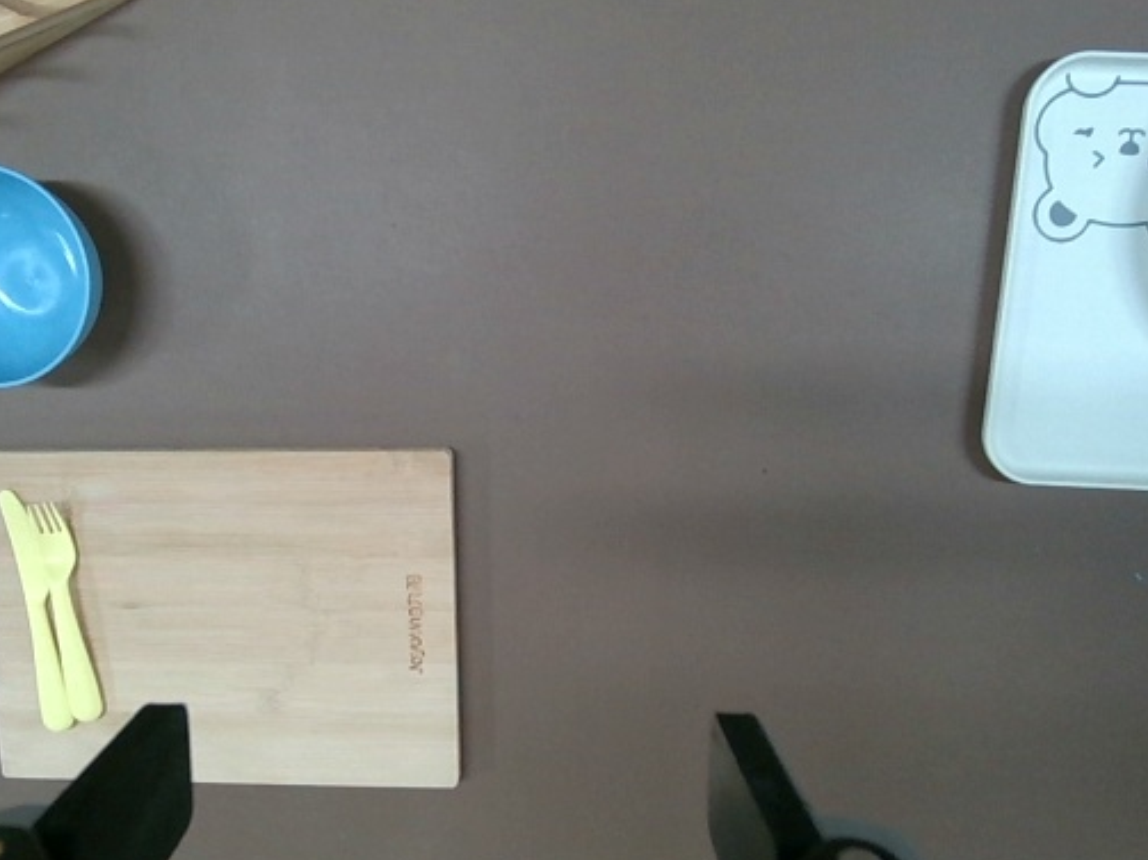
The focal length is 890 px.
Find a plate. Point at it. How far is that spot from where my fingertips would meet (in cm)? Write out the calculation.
Where the fingertips would meet: pixel (451, 761), depth ≈ 16.4 cm
Plate: pixel (1110, 347), depth ≈ 55.7 cm
Forward = object depth - fingertip depth = 55.7 - 16.4 = 39.3 cm
Right of the fingertips ≈ 39.4 cm
Down from the fingertips ≈ -11.3 cm
Distance = √(forward² + right² + down²) = √(39.3² + 39.4² + (-11.3)²) = 56.8 cm
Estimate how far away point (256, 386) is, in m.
0.589
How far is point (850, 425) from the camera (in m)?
0.577
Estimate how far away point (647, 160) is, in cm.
55.7
